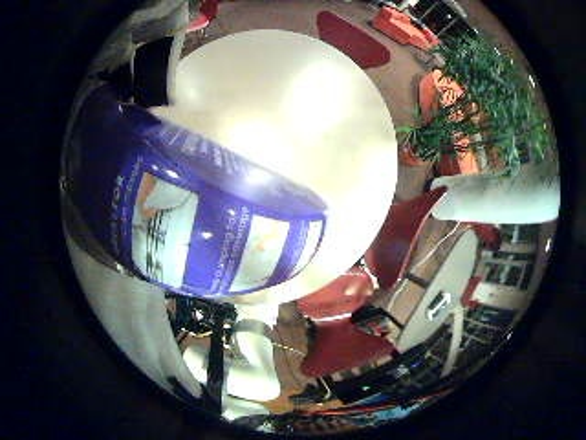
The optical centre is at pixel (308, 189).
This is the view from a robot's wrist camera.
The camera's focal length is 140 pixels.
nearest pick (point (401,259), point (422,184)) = point (401,259)
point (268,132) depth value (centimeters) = 33
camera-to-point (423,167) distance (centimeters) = 154
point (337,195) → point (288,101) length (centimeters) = 29
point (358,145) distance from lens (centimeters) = 37
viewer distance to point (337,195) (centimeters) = 34
